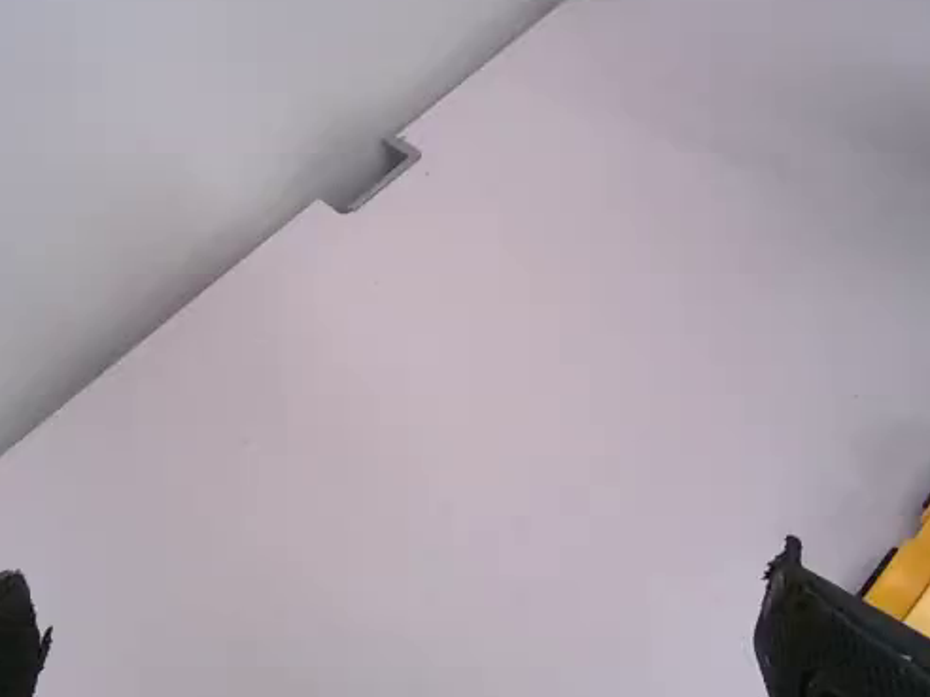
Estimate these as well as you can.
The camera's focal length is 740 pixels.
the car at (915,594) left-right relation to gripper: right
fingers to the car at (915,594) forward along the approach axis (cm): 10
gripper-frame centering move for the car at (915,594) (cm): right: 17; down: 10
